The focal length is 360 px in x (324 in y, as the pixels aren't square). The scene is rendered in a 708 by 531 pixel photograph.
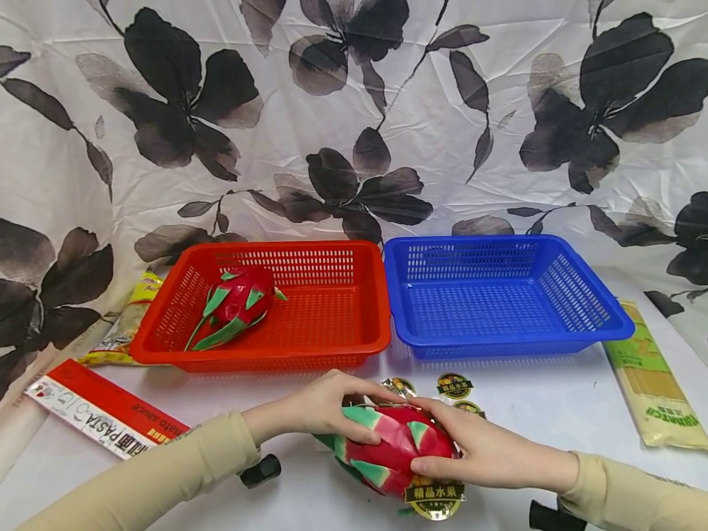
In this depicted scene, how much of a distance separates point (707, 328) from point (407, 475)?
0.598 meters

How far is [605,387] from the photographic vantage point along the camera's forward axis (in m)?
0.536

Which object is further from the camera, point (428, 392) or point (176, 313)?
point (176, 313)

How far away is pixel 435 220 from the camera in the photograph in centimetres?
67.7

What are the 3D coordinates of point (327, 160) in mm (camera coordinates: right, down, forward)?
(-44, -201, 621)

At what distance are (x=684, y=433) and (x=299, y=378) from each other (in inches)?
21.01

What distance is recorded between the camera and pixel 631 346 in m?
0.565

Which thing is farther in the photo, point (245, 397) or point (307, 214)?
point (307, 214)

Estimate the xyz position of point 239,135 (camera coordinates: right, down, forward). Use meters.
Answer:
(-0.186, -0.236, 0.596)

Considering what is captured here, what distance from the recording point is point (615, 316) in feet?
1.709

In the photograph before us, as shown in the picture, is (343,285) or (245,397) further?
(343,285)

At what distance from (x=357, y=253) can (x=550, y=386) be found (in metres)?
0.396

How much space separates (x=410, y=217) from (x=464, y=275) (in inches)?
7.10

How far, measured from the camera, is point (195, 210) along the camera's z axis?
2.265 feet

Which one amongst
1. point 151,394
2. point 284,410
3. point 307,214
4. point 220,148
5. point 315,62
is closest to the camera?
point 284,410

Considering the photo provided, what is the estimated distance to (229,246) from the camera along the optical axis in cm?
69.5

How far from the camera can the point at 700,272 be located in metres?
0.549

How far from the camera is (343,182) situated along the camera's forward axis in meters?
0.651

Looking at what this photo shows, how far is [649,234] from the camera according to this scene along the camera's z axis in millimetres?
567

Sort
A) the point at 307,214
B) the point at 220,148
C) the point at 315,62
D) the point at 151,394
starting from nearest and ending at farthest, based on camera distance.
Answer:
the point at 315,62 → the point at 151,394 → the point at 220,148 → the point at 307,214

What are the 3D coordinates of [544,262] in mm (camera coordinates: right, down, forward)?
(374, -7, 686)

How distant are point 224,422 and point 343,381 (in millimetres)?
121

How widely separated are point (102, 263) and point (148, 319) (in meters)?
0.159
